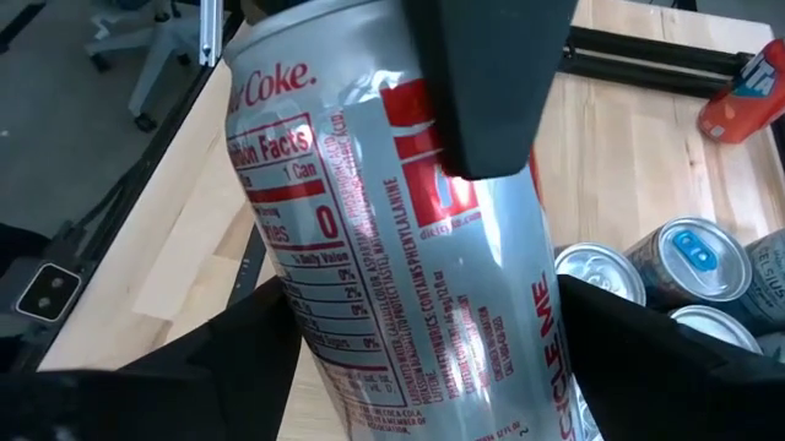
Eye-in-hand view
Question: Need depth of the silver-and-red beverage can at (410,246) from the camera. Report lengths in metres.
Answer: Approximately 0.066 metres.

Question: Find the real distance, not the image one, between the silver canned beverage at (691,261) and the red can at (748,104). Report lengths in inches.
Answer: Best guess: 14.0 inches.

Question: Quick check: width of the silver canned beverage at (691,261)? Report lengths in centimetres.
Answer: It measures about 5.7 centimetres.

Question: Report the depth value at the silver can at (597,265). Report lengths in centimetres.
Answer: 23.1 centimetres from the camera.

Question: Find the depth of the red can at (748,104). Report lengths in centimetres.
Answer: 44.5 centimetres, roughly.

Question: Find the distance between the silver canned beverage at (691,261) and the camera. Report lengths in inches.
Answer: 8.8 inches, roughly.

